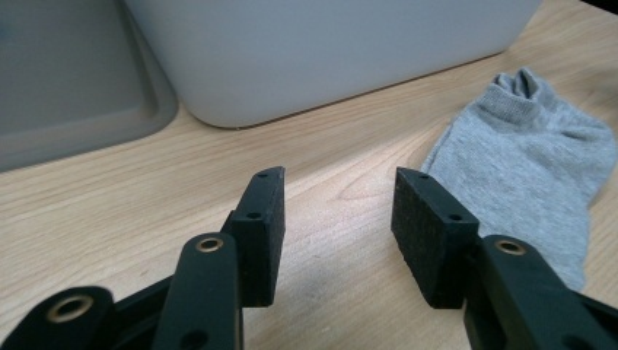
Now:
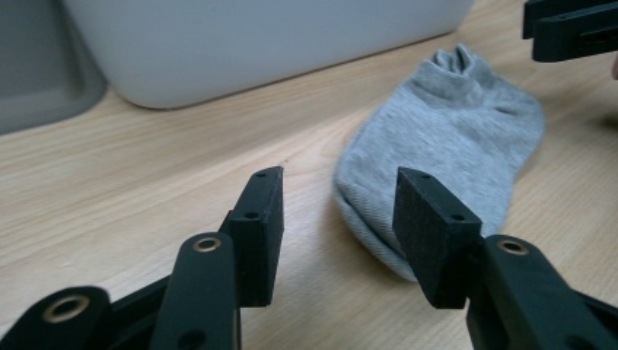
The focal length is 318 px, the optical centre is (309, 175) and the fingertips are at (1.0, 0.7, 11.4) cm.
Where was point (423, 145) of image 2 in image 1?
[493, 170]
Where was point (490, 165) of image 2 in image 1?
[562, 192]
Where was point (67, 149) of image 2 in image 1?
[148, 167]
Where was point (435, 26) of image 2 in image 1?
[487, 47]
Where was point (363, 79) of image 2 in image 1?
[420, 100]
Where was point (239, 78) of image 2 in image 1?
[304, 98]
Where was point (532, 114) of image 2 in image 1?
[603, 139]
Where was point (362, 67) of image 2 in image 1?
[418, 88]
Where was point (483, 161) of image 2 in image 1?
[555, 188]
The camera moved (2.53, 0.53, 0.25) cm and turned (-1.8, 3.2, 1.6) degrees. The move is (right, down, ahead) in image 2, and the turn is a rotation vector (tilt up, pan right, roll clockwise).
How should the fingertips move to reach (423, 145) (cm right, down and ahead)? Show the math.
In image 1: (493, 170)
Lens distortion: small
Without the rotation = (493, 170) rotated by (1.8, -3.2, -1.6) degrees = (470, 156)
Parallax in x = 470 - 423 = 47 px
Pixels from centre = 470 - 309 = 161 px
Depth = (focal length * move right - pixels from centre * move ahead) / parallax = (318 * 2.53 - 161 * 0.25) / 47 = (804.54 - 40.25) / 47 = 764.29 / 47 = 16.3 cm
Right of the camera = (x - centre x) * depth / focal length = (423 - 309) * 16.3 / 318 = 5.8 cm
Down from the camera = (y - centre y) * depth / focal length = (145 - 175) * 16.3 / 318 = -1.5 cm
From the fingertips = (right, down, depth) - fingertips = (5.8, -1.5, 16.3) - (1.0, 0.7, 11.4) = (4.8, -2.2, 4.9) cm
Between the fingers? no
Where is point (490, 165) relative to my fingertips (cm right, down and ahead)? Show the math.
In image 1: (562, 192)
Lens distortion: small
Without the rotation = (562, 192) rotated by (1.8, -3.2, -1.6) degrees = (534, 175)
Parallax in x = 534 - 490 = 44 px
Pixels from centre = 534 - 309 = 225 px
Depth = (focal length * move right - pixels from centre * move ahead) / parallax = (318 * 2.53 - 225 * 0.25) / 44 = (804.54 - 56.25) / 44 = 748.29 / 44 = 17.0 cm
Right of the camera = (x - centre x) * depth / focal length = (490 - 309) * 17.0 / 318 = 9.7 cm
Down from the camera = (y - centre y) * depth / focal length = (165 - 175) * 17.0 / 318 = -0.5 cm
From the fingertips = (right, down, depth) - fingertips = (9.7, -0.5, 17.0) - (1.0, 0.7, 11.4) = (8.7, -1.2, 5.6) cm
Between the fingers? no
